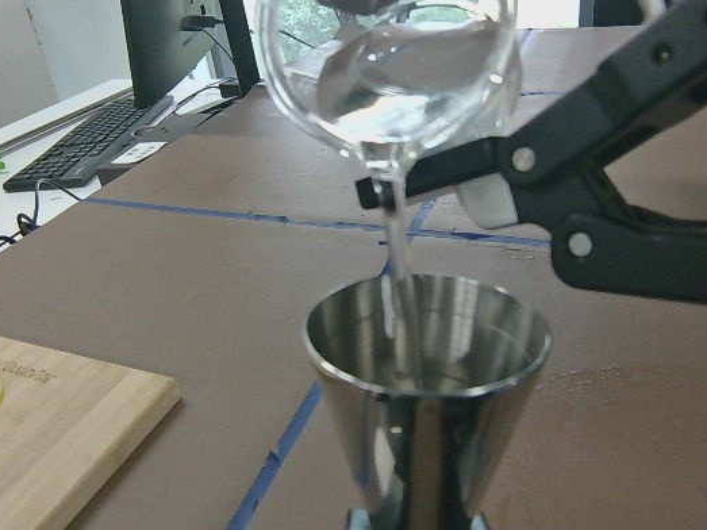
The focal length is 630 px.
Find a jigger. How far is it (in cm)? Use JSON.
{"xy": [422, 449], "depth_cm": 12.8}
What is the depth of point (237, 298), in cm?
51.7
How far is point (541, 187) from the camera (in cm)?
13.3
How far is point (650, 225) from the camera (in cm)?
12.5
